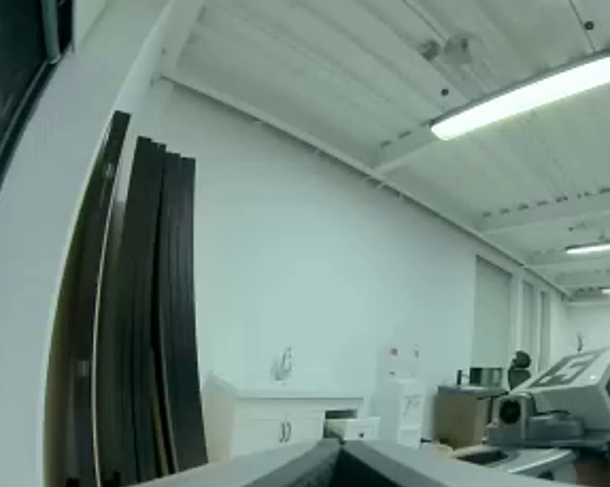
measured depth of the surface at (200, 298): 2.040 metres
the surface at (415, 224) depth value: 3.264 metres
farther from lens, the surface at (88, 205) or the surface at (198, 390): The surface at (198, 390)
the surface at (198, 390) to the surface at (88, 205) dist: 0.758 metres
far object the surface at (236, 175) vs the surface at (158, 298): The surface at (236, 175)
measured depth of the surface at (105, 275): 1.005 metres
